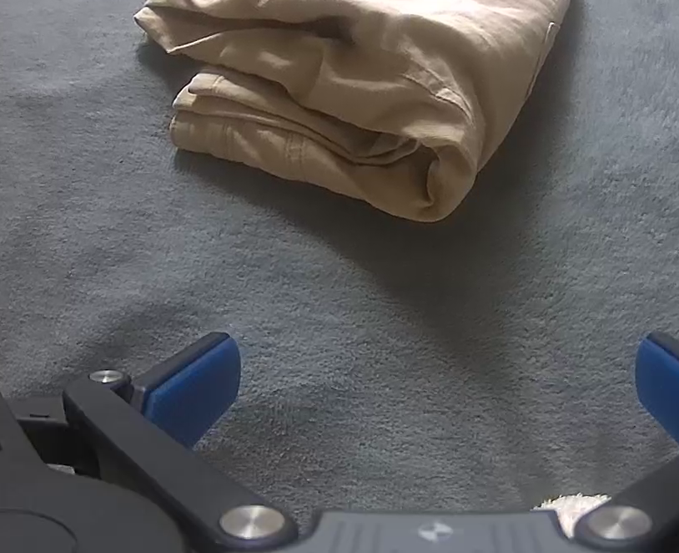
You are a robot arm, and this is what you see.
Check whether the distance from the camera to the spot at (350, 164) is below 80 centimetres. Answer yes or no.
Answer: Yes
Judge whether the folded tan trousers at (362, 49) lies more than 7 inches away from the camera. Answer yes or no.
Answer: Yes
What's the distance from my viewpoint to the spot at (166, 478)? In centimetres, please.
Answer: I'd say 7.2 centimetres.
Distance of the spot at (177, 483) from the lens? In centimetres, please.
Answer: Its depth is about 7.1 centimetres.
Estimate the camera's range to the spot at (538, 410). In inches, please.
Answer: Somewhere near 11.1 inches.
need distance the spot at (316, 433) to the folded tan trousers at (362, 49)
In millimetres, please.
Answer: ~191 millimetres
